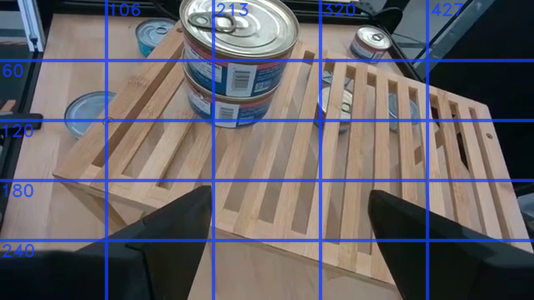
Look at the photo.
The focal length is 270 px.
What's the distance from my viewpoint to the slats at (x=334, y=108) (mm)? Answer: 290 mm
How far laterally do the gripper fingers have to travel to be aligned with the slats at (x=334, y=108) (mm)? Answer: 60 mm to the right
